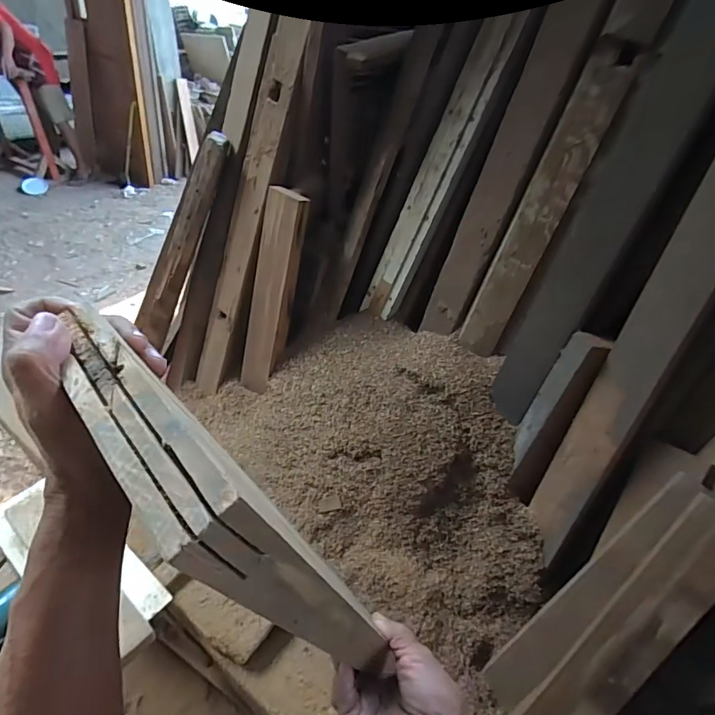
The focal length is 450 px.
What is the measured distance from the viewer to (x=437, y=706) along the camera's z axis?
0.368m

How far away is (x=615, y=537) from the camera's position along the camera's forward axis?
100.3cm

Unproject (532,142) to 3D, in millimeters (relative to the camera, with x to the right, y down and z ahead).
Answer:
(385, -474, 992)

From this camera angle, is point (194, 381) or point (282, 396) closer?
point (282, 396)

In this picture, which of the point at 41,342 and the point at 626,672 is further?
the point at 626,672

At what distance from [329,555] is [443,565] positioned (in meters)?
0.297

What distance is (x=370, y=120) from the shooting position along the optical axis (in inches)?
46.54

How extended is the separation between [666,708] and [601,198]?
1195 millimetres

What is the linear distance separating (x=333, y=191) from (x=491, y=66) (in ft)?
1.656

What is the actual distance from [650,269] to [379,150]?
2.363ft

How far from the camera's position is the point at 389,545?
1152 mm

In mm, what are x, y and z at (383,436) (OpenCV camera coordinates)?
(70, 211, 1194)

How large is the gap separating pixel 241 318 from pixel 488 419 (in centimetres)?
81.5

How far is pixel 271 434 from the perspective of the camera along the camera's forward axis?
1342 mm

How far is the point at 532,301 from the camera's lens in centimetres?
108.0

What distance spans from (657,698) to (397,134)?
1524 mm

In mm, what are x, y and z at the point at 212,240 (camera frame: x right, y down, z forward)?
(-478, -386, 1482)

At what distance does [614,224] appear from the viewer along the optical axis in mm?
925

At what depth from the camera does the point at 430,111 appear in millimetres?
1121

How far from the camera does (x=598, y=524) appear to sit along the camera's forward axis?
3.415ft

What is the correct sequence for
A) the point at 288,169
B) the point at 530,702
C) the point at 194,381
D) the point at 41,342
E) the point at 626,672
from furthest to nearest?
the point at 194,381, the point at 288,169, the point at 530,702, the point at 626,672, the point at 41,342

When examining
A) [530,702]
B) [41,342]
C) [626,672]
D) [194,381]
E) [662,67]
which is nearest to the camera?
[41,342]
